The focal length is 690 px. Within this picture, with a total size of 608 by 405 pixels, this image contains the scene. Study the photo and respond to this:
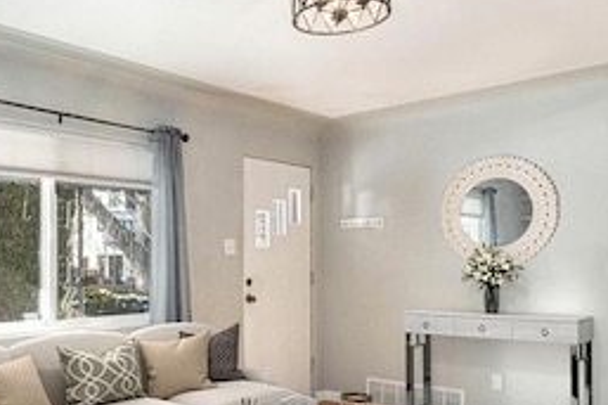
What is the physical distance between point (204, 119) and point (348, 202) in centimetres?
174

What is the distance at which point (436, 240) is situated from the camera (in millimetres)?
5971

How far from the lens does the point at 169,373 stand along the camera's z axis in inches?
157

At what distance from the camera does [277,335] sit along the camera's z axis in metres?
5.93

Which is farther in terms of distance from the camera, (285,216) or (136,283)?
(285,216)

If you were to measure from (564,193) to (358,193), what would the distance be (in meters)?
1.66

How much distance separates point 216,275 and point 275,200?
39.9 inches

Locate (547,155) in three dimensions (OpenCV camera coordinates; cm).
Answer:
(171, -33, 556)

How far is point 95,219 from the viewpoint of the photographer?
14.7ft

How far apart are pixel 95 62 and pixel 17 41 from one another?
61cm

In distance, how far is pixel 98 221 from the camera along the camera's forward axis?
449 cm

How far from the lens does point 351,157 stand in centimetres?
648

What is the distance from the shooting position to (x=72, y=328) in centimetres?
418

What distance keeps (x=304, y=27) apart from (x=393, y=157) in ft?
9.92

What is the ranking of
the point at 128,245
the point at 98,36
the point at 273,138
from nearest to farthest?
1. the point at 98,36
2. the point at 128,245
3. the point at 273,138

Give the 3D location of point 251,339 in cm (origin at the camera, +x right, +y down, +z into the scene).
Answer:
(-45, 114, 565)

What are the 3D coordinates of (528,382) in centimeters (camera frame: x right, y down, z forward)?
(161, 135, 550)

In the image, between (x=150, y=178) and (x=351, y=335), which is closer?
(x=150, y=178)

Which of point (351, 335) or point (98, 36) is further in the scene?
point (351, 335)

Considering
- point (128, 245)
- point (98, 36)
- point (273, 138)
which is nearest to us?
point (98, 36)

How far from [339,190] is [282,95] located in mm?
1378

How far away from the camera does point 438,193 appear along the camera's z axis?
19.6 feet

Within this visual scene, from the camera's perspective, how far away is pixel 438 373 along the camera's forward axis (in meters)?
5.86
